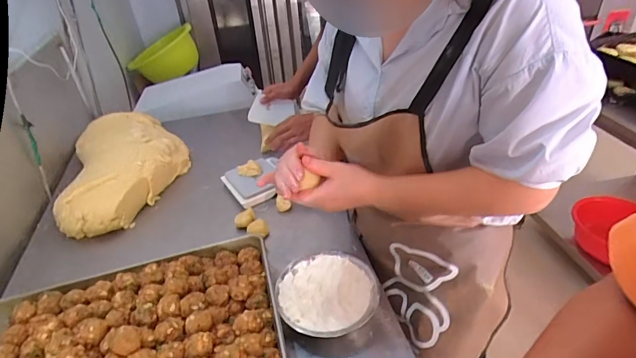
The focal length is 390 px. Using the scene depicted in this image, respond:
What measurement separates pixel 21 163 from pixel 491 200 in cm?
113.7

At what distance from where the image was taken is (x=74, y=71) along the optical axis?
53.50 inches

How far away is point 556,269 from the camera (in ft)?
5.548

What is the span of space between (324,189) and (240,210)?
446 millimetres

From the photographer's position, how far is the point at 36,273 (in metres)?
0.960

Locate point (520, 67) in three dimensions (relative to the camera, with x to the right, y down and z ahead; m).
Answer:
(0.247, -0.135, 0.479)

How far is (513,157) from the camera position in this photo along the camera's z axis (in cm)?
50.5

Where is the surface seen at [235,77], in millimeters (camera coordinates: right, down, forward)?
(-333, -408, 1574)

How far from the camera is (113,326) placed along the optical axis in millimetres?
643

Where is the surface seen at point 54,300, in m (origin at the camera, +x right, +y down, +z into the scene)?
(-0.472, 0.218, 0.702)

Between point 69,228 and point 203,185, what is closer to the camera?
point 69,228

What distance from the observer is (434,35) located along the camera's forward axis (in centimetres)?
55.0

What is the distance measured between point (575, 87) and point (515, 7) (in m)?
0.123

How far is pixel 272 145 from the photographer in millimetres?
1060

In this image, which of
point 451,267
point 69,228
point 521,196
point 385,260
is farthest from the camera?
point 69,228

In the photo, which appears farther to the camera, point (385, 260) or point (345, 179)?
point (385, 260)

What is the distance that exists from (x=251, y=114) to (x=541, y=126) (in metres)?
0.857

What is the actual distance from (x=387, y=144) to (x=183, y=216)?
60.2 centimetres

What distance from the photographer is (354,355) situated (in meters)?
0.674

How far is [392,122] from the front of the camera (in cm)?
59.4

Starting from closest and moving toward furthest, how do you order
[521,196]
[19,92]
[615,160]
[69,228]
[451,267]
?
1. [521,196]
2. [451,267]
3. [69,228]
4. [19,92]
5. [615,160]

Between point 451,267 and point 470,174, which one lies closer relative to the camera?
point 470,174

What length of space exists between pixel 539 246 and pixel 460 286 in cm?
119.4
